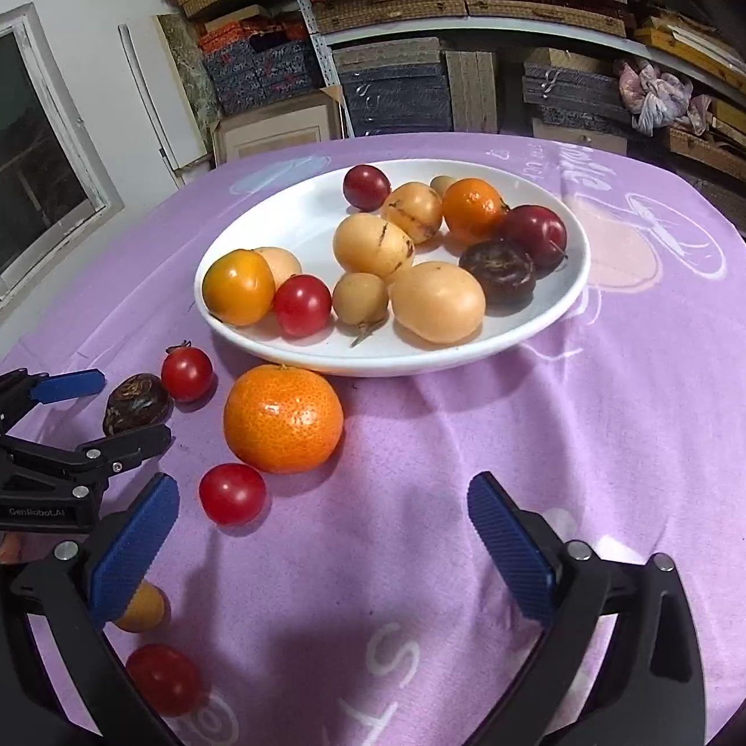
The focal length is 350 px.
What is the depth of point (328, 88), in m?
0.956
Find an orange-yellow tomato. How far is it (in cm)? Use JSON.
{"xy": [240, 286], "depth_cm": 16.5}
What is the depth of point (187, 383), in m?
0.181
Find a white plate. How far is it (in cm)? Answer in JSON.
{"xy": [300, 218], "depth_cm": 28.8}
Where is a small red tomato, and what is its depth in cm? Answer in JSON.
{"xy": [185, 369], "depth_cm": 18.1}
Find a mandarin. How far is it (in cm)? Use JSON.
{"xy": [281, 415], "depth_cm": 12.2}
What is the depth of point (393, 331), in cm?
17.7
